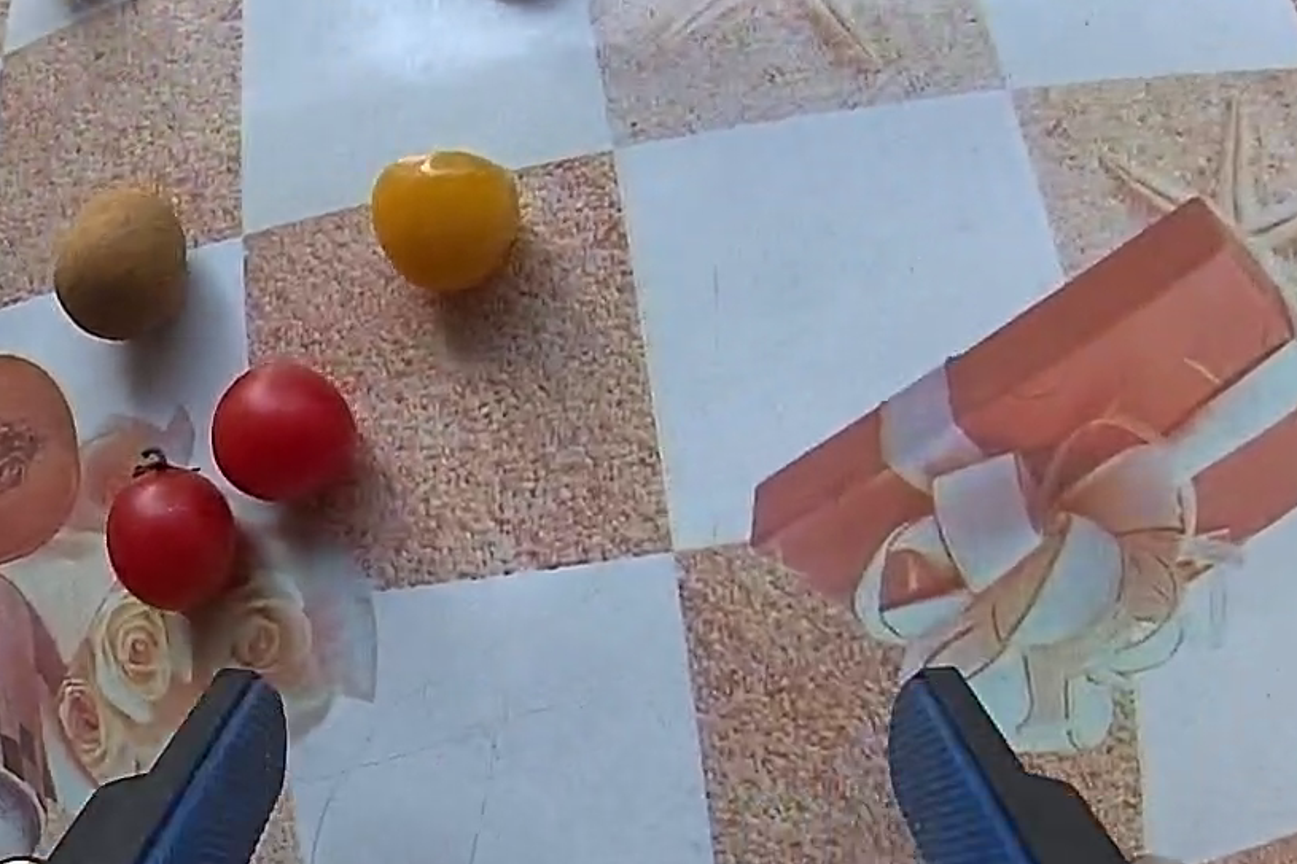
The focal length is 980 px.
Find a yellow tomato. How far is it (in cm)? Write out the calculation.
Location: (446, 217)
Opposite edges: (377, 238), (521, 204)
Size in pixels = sqrt((521 - 377)^2 + (238 - 204)^2) = 148 px
Physical size: about 2.2 cm
Distance from the camera = focal length * physical size / size in pixels = 980 * 2.2 / 148 = 14.6 cm
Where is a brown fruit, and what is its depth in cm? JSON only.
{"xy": [120, 285], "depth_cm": 14.4}
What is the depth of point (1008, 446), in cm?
13.4
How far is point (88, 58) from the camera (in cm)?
17.6
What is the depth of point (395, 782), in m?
0.143
